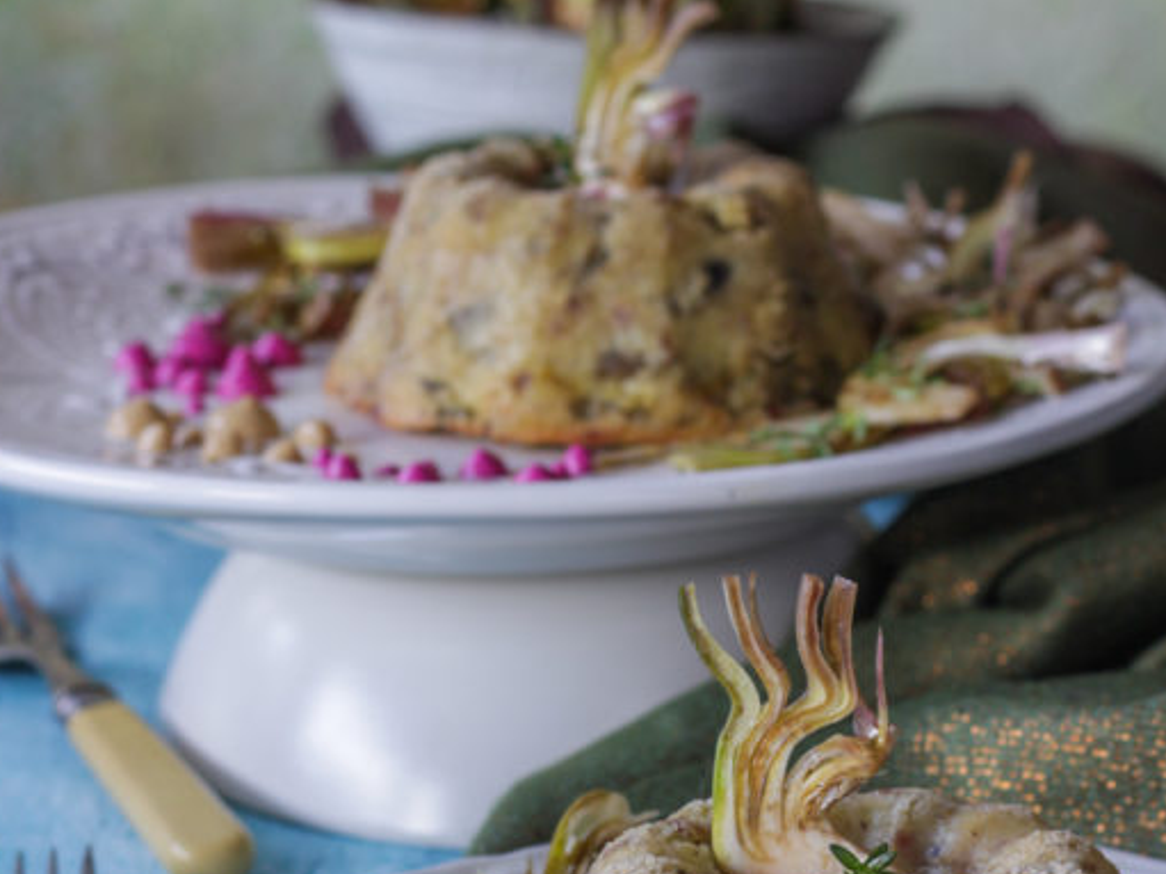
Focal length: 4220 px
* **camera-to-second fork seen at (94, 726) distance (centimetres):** 83.1
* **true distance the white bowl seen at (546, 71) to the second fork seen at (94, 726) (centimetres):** 30.9
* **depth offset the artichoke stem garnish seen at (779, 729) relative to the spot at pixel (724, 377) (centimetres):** -20.7
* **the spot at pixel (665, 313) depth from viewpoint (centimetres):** 82.6
